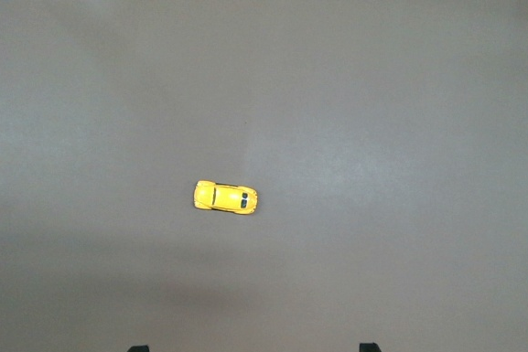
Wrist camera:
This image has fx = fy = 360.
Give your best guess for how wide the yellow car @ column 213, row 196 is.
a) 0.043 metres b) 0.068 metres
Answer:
a
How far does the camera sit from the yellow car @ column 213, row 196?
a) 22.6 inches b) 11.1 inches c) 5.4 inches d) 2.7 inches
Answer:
a
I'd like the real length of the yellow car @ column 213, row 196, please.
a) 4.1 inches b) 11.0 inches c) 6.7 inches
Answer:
a
